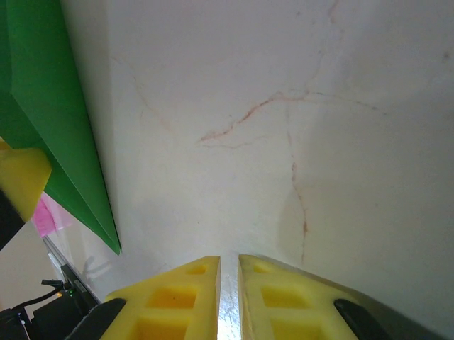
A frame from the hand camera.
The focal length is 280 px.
Operator: How far does the green paper located at (x=43, y=111) sit from the gripper fingertips?
Options: 17.6 cm | 12.2 cm
Robot: 12.2 cm
